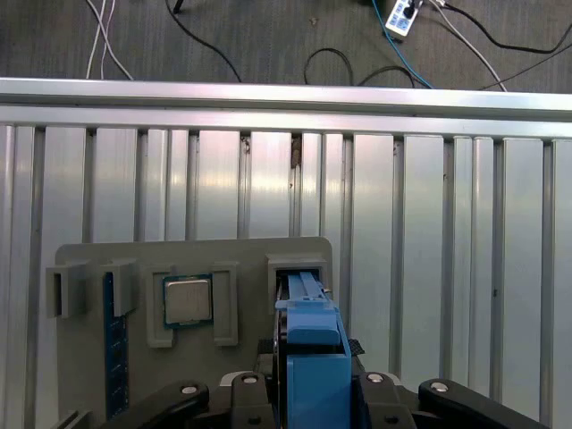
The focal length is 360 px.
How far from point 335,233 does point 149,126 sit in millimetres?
168

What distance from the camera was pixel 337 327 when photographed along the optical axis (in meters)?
0.125

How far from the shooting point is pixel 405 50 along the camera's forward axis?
1137 millimetres

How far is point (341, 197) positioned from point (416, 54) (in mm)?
1074

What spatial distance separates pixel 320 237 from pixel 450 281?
0.110 meters

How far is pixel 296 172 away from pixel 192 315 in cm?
13.3

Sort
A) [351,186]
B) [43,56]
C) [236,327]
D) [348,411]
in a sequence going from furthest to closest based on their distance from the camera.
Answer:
[43,56] → [351,186] → [236,327] → [348,411]

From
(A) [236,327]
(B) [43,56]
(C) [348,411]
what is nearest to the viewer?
(C) [348,411]

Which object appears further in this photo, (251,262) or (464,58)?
(464,58)

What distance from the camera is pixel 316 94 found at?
0.907 feet

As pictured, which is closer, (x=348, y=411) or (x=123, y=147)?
(x=348, y=411)

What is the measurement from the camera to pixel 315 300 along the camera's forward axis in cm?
14.4

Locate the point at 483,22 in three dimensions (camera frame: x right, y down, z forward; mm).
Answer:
(657, -643, 1151)

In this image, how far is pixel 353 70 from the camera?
113.2 centimetres

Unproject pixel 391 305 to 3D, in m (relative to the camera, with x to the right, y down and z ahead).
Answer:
(0.085, 0.068, 0.278)

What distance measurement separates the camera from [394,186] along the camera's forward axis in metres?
0.279

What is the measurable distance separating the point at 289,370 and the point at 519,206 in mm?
253

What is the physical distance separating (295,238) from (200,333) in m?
0.100

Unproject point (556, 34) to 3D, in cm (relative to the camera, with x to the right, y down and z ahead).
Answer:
(90.0, -60.8, 116.1)

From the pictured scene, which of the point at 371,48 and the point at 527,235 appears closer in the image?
the point at 527,235

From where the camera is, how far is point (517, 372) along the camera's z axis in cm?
27.5

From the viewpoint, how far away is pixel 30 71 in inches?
44.24

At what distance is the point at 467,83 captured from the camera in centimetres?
114.4
